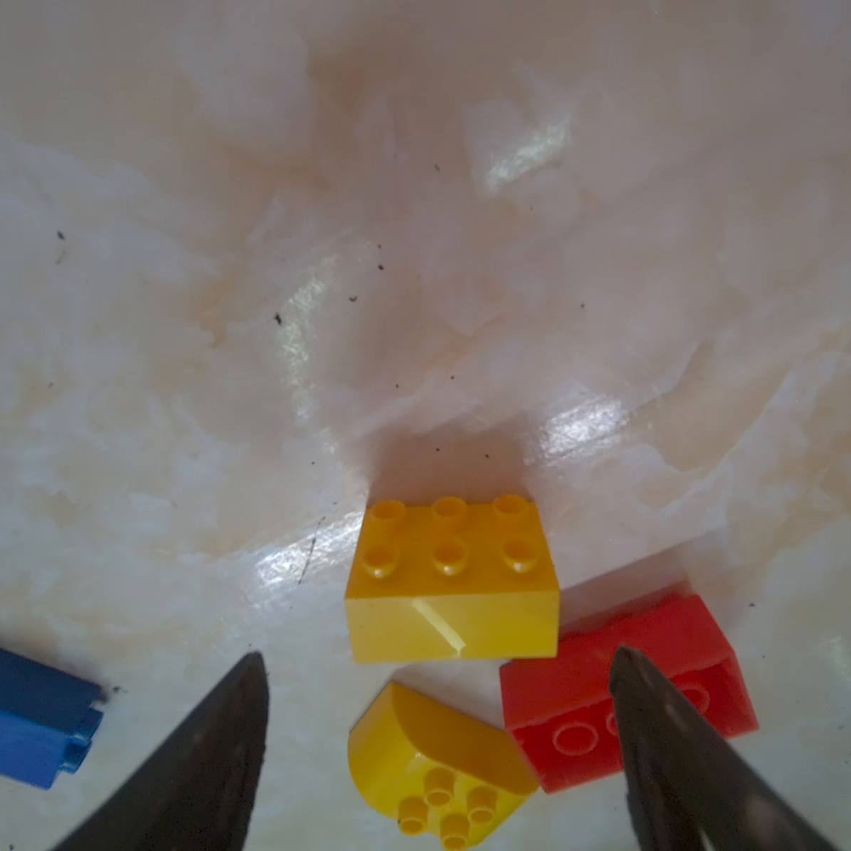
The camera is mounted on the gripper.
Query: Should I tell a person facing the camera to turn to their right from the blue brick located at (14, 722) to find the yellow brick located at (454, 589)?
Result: no
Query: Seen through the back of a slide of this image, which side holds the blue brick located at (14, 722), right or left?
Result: right
